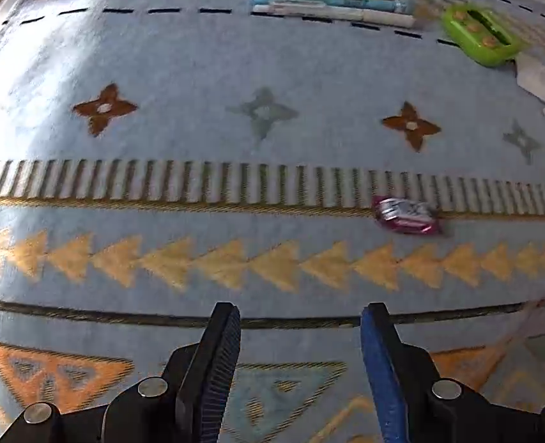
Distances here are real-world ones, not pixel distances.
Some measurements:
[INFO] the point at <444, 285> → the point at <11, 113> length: 29.3 cm
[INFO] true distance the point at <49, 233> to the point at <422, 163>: 22.3 cm
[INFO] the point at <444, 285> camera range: 20.1 cm
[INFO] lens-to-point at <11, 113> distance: 21.5 cm
